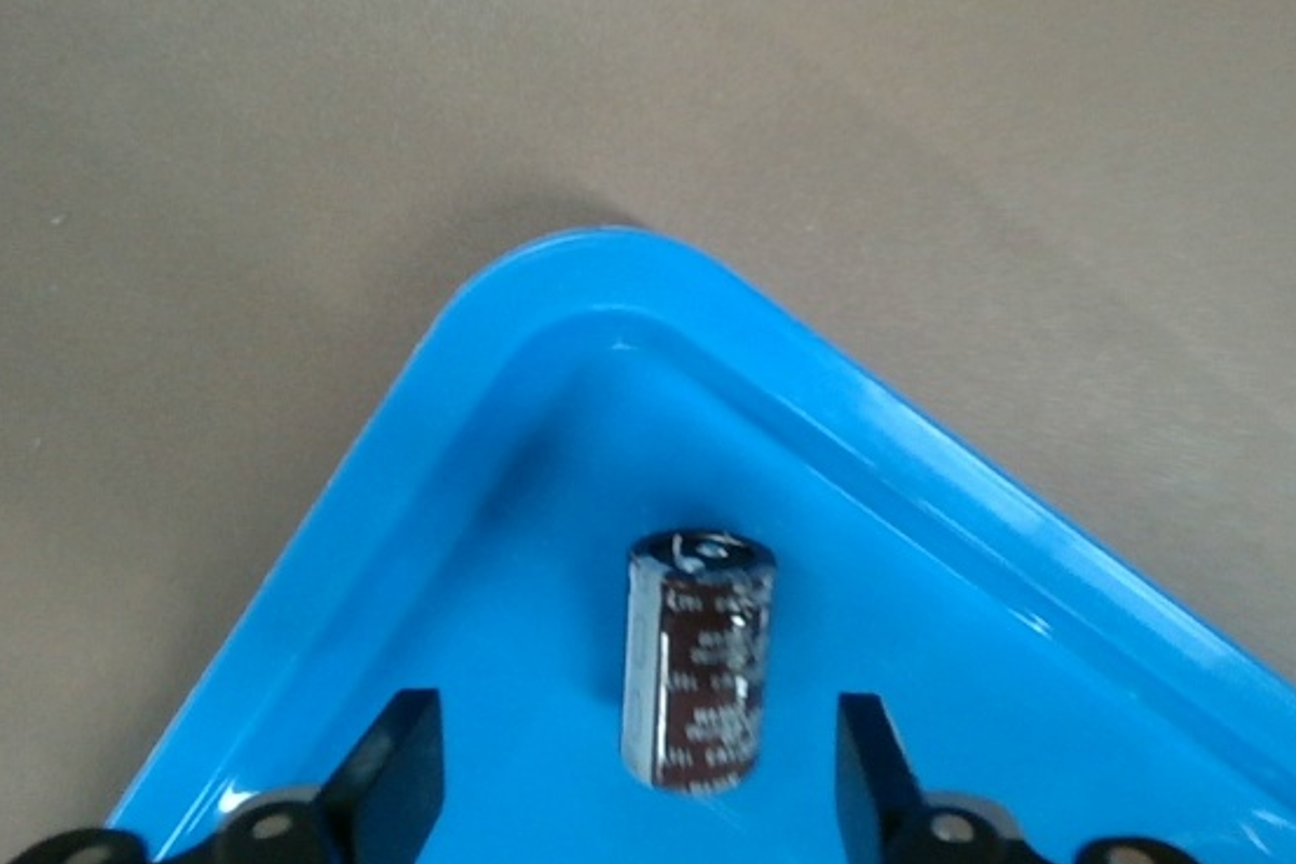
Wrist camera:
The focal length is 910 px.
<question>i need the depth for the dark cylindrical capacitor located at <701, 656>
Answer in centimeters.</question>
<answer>17.3 centimeters</answer>
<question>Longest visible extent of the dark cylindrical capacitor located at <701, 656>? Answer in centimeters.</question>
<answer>5.2 centimeters</answer>
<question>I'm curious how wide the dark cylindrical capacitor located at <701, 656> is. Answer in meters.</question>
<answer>0.027 meters</answer>
